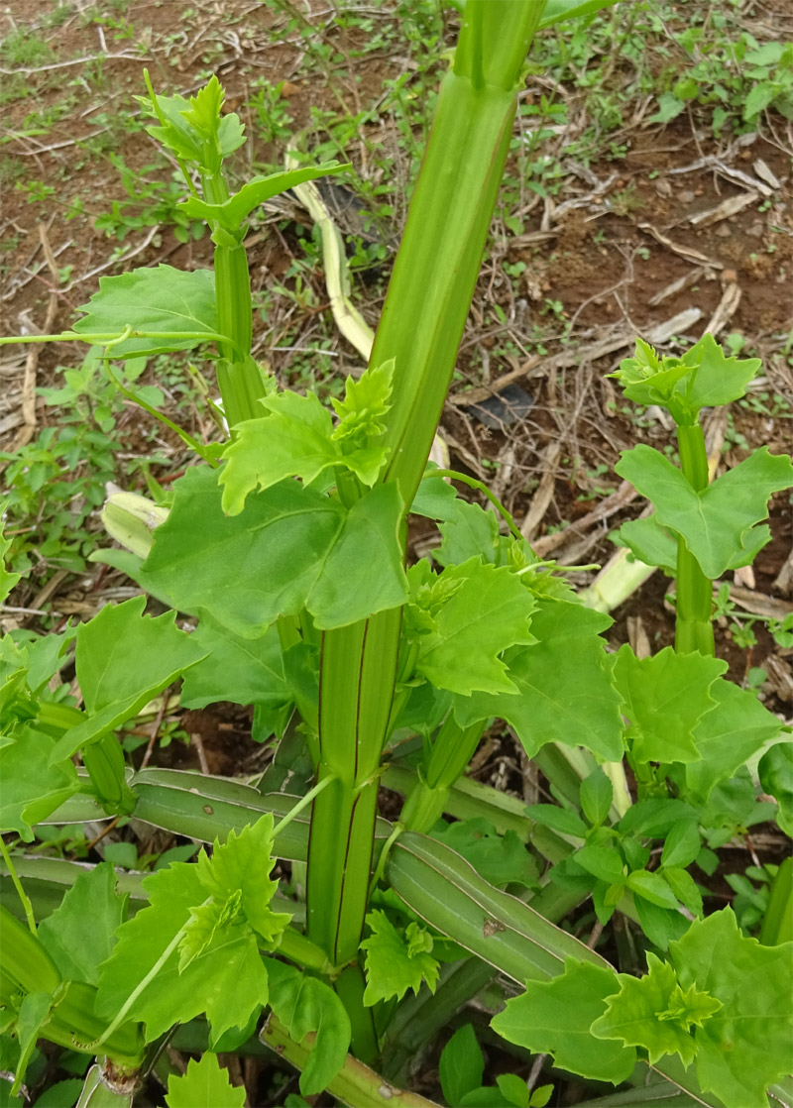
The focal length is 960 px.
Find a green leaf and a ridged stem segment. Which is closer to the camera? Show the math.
Green leaf: at (280, 555), depth ≈ 26.3 cm
Ridged stem segment: at (688, 563), depth ≈ 38.0 cm
Depths: 26.3 < 38.0
Answer: green leaf
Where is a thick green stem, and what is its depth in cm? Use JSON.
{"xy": [233, 317], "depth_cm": 31.1}
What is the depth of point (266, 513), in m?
0.26
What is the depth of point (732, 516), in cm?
34.4
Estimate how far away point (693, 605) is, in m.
0.39
